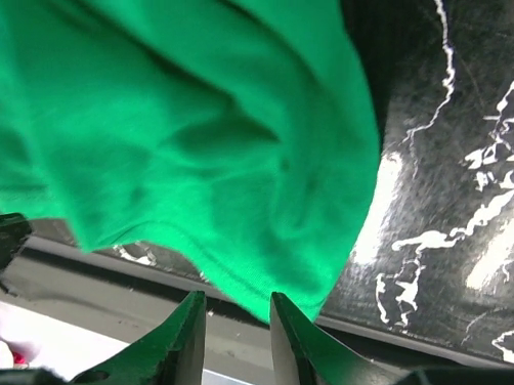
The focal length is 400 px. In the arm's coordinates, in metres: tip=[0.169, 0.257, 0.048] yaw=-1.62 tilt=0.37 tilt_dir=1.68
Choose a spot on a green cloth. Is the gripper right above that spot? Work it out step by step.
Green cloth: at (204, 129)
Spot straight below the gripper: (259, 248)
Error right in the picture ≈ -0.017 m
Error up in the picture ≈ 0.058 m
Picture right, in the arm's axes = (cos(yaw), sin(yaw)) = (cos(-1.62), sin(-1.62)) = (-0.049, -0.999)
Picture up, in the arm's axes = (-sin(yaw), cos(yaw)) = (0.999, -0.049)
Move = error right × picture right + error up × picture up = -0.017 × (-0.049, -0.999) + 0.058 × (0.999, -0.049) = (0.059, 0.014) m
New position = tip + move = (0.169, 0.257) + (0.059, 0.014) = (0.228, 0.271) m
Length of the move = √(0.059² + 0.014²) = 0.061 m
Lined up (within 0.02 m)? 0.061 ≥ 0.02, so no
